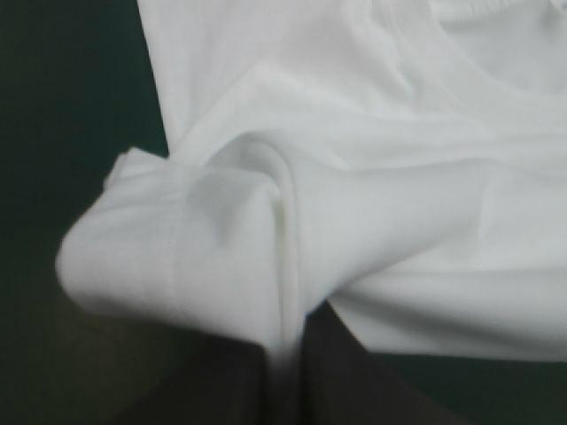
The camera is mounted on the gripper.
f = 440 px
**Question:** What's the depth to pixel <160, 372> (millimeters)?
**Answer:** ~236 millimeters.

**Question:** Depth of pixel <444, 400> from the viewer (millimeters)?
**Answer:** ~237 millimeters.

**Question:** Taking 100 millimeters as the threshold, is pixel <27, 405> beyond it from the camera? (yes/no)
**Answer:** Yes.

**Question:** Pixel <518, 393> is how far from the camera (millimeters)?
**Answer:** ~238 millimeters.

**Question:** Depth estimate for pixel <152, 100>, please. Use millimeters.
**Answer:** ~238 millimeters.

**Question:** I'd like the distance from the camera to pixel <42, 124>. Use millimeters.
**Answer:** ~238 millimeters.

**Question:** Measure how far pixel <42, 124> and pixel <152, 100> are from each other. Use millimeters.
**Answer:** ~61 millimeters.

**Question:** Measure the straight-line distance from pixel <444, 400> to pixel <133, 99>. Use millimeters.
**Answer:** ~232 millimeters.

